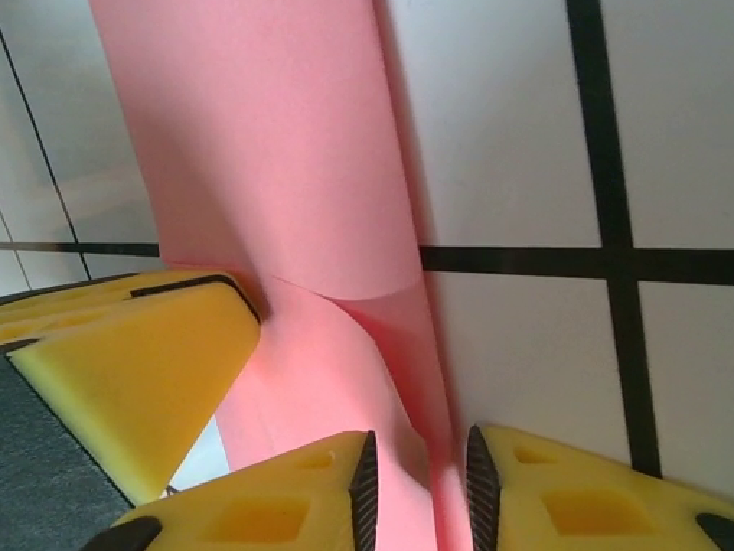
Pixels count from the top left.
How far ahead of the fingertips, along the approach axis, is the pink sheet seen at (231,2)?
4.1 centimeters.
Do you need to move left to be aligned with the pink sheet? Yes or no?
Yes.
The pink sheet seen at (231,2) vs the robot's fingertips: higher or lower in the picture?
Higher.
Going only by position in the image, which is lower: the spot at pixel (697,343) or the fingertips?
The fingertips.
